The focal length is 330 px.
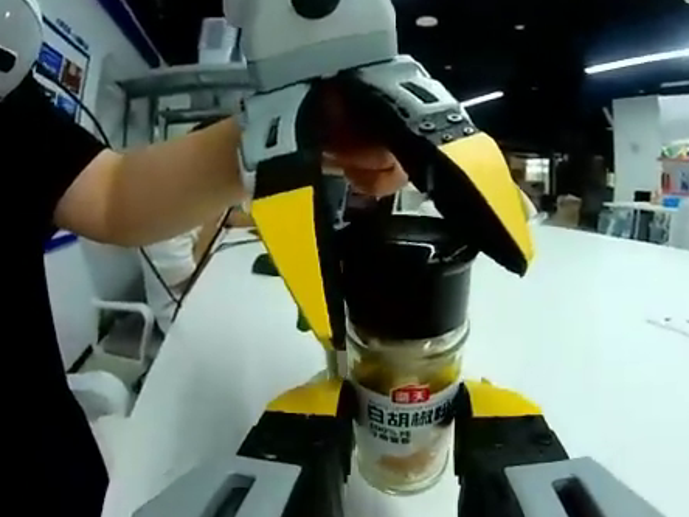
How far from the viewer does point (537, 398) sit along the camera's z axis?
0.725 feet

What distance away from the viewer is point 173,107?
2.972 metres

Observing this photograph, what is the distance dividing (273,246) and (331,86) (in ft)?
0.342

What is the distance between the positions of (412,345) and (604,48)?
4203mm

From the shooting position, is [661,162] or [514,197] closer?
[514,197]

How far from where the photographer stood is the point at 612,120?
3.580 metres

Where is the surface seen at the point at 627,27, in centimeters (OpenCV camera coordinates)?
(259.2, -219.0, 159.3)

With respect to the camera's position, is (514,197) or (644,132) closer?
(514,197)

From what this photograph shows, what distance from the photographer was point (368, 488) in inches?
6.53

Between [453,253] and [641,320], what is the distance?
1.381 feet

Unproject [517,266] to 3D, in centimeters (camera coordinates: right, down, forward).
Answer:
(5.0, 0.3, 8.6)

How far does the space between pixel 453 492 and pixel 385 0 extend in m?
0.272

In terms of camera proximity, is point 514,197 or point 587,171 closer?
point 514,197

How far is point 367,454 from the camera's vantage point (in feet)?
0.344

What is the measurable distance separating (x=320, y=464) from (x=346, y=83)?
155 millimetres

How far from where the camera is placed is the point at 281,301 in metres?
0.505

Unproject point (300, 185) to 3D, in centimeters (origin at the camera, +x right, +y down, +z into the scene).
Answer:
(-1.4, -2.3, 10.1)

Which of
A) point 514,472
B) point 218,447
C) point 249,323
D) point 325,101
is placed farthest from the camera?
point 249,323

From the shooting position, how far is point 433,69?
3863 millimetres

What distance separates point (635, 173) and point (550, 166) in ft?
4.890

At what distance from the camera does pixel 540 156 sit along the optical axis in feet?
14.565

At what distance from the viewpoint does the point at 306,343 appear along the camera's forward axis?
36.7cm

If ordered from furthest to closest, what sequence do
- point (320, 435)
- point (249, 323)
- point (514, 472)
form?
1. point (249, 323)
2. point (320, 435)
3. point (514, 472)
